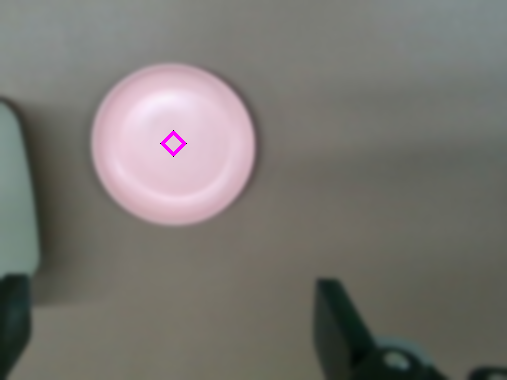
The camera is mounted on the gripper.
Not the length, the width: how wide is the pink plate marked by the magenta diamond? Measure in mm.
200 millimetres
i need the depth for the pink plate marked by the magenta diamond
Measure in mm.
606 millimetres
